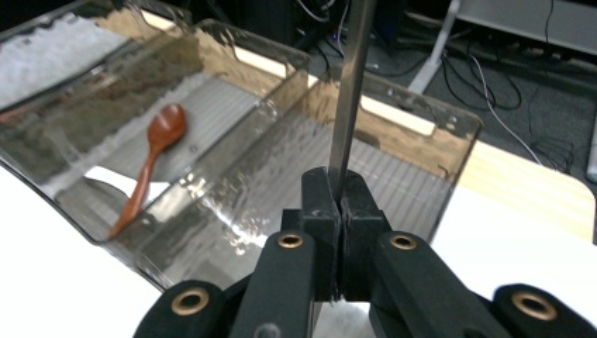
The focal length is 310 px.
[INFO] closer one (the spot at <272, 30>, the spot at <75, 169>): The spot at <75, 169>
[INFO] viewer distance to the spot at <41, 58>: 15.7 in
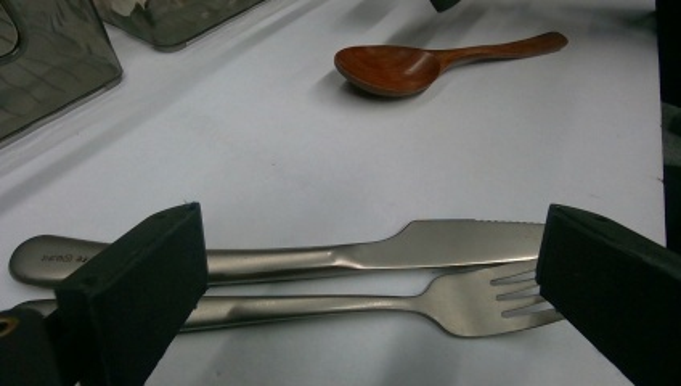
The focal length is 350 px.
[INFO] closer one (the spot at <485, 129>, the steel knife at <386, 251>): The steel knife at <386, 251>
[INFO] viewer distance to the spot at <397, 365>: 4.3 in
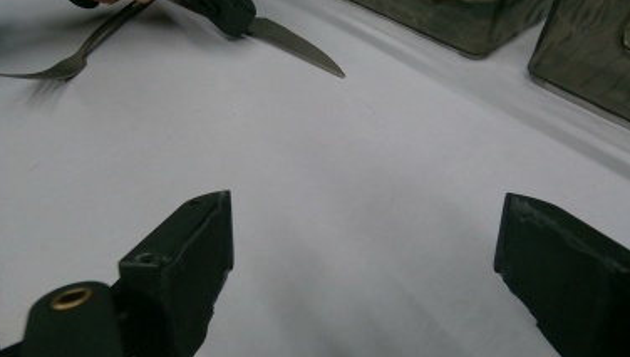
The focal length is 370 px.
[INFO] closer one (the knife at <297, 47>, the spot at <278, 356>): The spot at <278, 356>
[INFO] viewer distance to the fork at <66, 62>: 10.2 in
